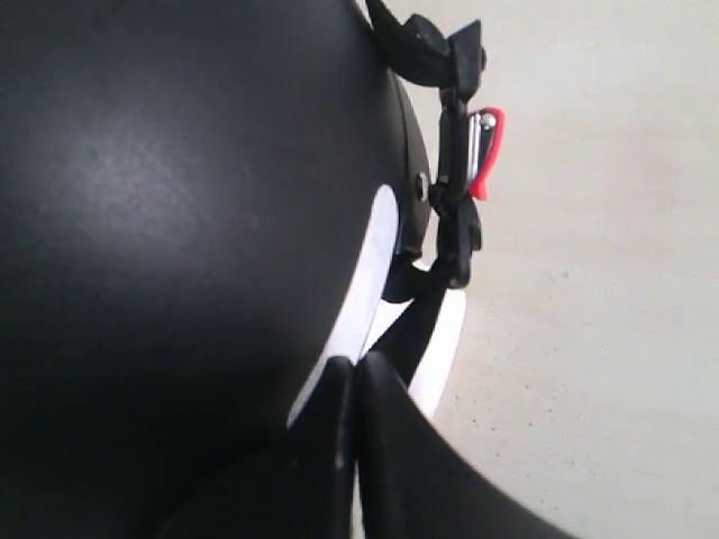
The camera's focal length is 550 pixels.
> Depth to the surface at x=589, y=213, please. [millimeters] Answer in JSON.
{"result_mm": 410}
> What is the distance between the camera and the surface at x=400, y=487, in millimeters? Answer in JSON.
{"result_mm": 70}
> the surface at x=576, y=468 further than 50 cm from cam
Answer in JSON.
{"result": false}
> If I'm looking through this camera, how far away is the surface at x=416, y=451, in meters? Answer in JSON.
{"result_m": 0.079}
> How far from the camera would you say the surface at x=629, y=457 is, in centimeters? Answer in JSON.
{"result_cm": 35.4}
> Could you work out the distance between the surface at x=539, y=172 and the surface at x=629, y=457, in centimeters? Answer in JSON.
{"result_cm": 21.0}
